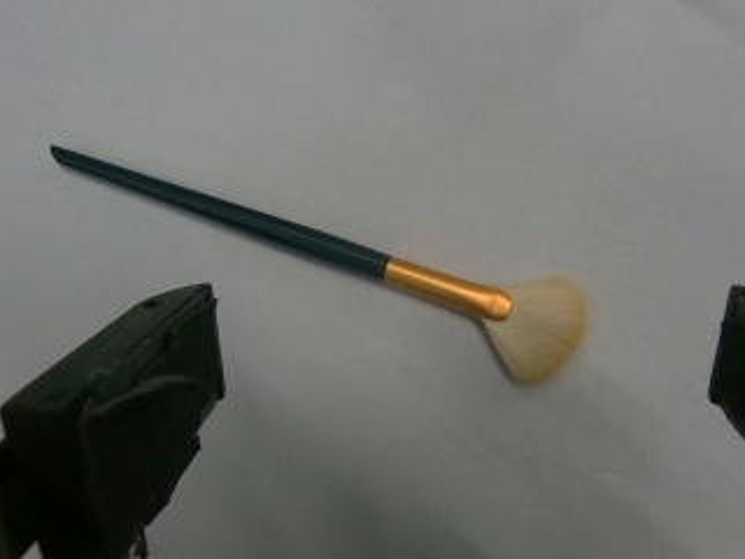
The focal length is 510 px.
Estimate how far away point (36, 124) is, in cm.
15.9
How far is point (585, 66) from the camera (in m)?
0.157
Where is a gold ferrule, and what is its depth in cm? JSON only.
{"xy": [483, 301], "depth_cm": 13.7}
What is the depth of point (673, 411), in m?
0.137
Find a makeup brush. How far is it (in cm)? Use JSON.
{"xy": [531, 313], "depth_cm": 13.6}
